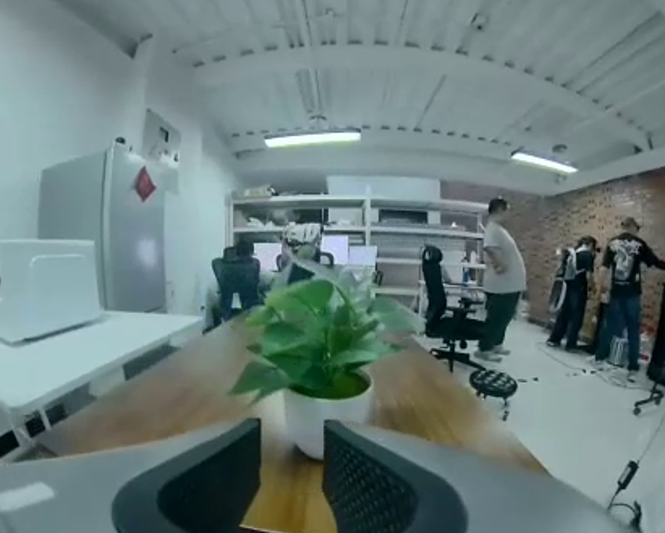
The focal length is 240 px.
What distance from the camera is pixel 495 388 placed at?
1.377 m

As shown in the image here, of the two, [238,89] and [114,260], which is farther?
[238,89]

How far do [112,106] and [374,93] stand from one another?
257.1 centimetres

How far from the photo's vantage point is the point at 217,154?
3066mm

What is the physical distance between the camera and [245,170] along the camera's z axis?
374.6cm

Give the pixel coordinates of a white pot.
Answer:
[324,418]

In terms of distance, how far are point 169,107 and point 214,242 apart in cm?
164.4

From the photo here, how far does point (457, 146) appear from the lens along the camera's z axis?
3459 millimetres

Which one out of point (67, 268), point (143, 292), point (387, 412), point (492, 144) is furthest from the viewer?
point (492, 144)

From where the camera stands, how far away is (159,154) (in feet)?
5.371

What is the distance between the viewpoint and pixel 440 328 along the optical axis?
2.142 meters

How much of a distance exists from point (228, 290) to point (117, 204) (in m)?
1.494

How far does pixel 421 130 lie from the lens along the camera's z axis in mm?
3380

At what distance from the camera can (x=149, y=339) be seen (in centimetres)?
45.9

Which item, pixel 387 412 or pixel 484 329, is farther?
pixel 484 329

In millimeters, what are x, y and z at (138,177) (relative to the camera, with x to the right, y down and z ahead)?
(-967, -498, 1023)

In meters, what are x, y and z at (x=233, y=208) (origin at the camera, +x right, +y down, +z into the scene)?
(-1.389, -0.869, 3.365)

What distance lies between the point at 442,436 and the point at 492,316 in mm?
2500
